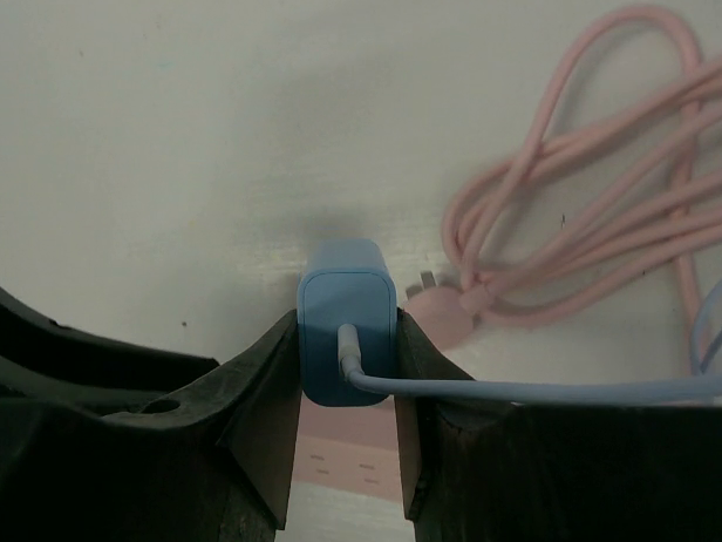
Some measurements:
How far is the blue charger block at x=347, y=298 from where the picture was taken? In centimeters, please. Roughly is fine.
12 centimeters
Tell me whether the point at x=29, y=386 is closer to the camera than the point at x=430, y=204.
yes
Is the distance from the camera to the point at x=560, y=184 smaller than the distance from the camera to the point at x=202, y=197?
yes
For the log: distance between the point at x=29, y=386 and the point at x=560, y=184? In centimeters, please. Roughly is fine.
24 centimeters
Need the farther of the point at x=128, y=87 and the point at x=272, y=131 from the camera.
the point at x=128, y=87
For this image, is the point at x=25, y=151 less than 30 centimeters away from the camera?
no
